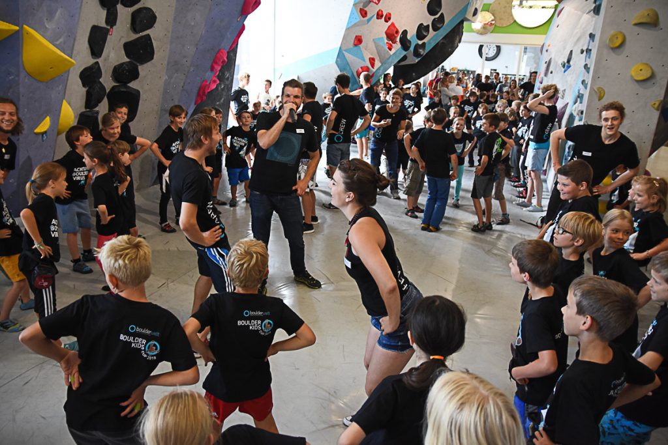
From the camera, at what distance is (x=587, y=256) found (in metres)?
5.48

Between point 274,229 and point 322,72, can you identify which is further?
point 322,72

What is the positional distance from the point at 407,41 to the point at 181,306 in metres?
8.77

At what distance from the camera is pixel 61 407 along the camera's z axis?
9.18ft

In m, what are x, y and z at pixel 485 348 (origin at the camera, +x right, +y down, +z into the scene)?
(1.09, 0.91, 3.62)

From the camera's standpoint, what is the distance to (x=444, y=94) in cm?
1209

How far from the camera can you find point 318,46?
421 inches

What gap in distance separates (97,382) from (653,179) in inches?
151

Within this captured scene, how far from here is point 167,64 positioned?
645 centimetres

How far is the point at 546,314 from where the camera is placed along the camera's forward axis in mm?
2250

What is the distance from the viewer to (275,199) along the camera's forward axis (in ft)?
13.6

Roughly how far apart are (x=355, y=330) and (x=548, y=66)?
329 inches

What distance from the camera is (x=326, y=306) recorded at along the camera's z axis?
4141 mm

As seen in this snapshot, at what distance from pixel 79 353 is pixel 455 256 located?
13.6 ft

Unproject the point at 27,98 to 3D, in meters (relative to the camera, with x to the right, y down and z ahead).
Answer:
(-2.75, -1.11, 4.50)

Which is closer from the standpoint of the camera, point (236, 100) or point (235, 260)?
point (235, 260)

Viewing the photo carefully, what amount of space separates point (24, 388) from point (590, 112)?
260 inches

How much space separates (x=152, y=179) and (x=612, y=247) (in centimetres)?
597

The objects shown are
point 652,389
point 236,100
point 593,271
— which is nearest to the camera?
point 652,389

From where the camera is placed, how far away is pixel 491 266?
202 inches

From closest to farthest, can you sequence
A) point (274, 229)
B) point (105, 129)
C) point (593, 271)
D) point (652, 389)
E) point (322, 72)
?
point (652, 389) → point (593, 271) → point (105, 129) → point (274, 229) → point (322, 72)

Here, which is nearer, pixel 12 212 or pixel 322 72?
pixel 12 212

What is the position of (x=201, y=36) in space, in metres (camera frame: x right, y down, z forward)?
(-1.75, -2.45, 6.62)
